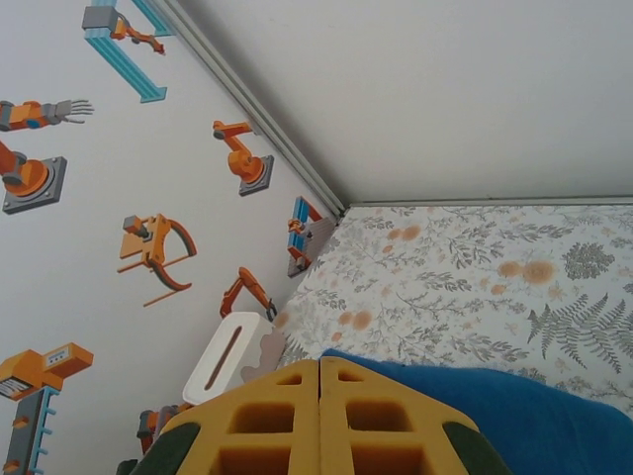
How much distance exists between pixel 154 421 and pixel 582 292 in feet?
2.583

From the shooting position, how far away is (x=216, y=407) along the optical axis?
6.9 centimetres

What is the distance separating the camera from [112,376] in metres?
0.731

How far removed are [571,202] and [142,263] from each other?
2.474 feet

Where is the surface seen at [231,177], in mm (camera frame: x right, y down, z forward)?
(-189, -130, 860)

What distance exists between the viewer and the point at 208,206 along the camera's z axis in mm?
831

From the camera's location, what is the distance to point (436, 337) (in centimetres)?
58.0

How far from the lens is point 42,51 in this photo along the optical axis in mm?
640

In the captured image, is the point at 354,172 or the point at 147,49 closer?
the point at 147,49

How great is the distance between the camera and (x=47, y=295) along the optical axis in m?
0.664

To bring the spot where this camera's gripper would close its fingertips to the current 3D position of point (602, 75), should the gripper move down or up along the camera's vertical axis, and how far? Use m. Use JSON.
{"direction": "up", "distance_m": 0.222}

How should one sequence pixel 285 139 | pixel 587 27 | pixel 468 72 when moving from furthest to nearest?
pixel 285 139 → pixel 468 72 → pixel 587 27

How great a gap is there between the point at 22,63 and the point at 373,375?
79.6cm

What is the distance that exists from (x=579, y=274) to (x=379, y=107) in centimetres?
41.6

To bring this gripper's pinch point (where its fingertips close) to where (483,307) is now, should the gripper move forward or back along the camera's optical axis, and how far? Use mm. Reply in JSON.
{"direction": "forward", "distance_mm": 472}

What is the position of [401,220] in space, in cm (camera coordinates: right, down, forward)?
(17.5, -3.5, 82.0)

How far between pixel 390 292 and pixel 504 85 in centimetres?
37.3

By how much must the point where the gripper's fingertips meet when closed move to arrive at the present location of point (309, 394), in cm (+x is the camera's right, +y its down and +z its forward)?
(-0.2, -0.5, -2.0)

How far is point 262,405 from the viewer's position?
0.072m

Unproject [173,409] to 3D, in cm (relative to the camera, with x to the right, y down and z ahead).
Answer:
(-30.0, 35.9, 80.6)

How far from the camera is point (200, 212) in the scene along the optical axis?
0.821m

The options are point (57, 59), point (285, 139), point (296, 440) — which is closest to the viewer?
point (296, 440)

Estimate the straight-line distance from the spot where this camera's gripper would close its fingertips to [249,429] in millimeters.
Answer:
24

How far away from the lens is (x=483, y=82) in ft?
1.786

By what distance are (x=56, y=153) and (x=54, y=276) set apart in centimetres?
21.1

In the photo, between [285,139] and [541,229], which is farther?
[285,139]

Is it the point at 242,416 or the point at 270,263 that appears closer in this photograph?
the point at 242,416
